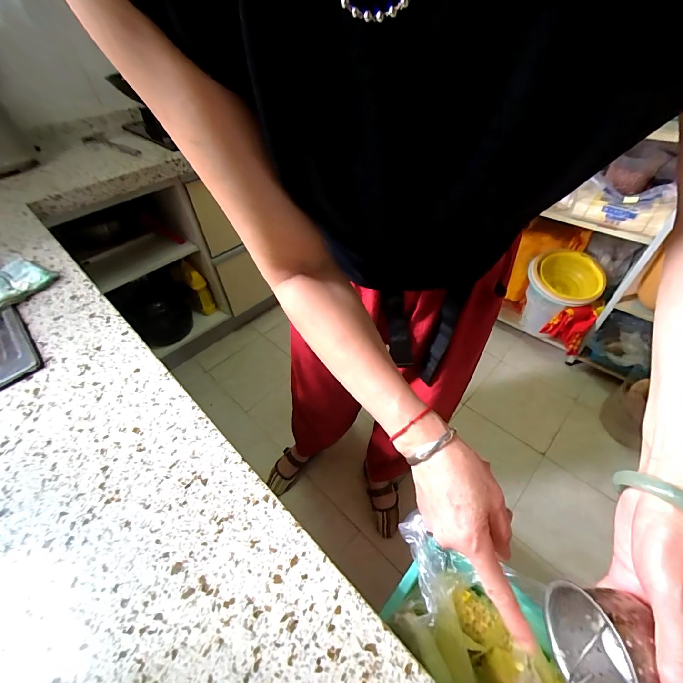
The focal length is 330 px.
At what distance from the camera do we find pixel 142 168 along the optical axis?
3.254 feet

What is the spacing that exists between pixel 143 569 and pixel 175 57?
371 mm

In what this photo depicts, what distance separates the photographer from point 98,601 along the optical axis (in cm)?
26.3

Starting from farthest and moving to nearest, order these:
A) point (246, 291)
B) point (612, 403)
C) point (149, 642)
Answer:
point (246, 291) > point (612, 403) > point (149, 642)

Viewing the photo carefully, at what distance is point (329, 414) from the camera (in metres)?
0.834

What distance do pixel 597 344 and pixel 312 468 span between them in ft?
3.692

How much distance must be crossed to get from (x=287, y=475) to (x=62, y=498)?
0.807 meters

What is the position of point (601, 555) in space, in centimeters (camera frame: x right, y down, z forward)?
(70.1, 57.6, 89.1)

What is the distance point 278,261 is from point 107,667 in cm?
33.5

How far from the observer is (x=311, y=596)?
0.855 ft

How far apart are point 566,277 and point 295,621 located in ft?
4.726

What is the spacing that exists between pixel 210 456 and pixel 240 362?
1153mm

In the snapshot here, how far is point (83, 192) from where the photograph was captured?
91.1 centimetres

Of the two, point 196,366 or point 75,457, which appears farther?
point 196,366

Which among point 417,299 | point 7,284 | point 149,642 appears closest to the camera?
point 149,642

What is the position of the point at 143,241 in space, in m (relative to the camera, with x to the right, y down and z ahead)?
(-0.772, -0.389, 1.288)

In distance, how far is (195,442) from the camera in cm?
35.5

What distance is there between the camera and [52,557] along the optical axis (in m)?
0.286

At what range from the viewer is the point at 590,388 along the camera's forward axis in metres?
1.275

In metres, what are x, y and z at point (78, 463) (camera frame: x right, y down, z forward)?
(-0.273, 0.127, 0.343)

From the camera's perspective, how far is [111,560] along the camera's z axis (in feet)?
0.926

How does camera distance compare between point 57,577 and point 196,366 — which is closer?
point 57,577
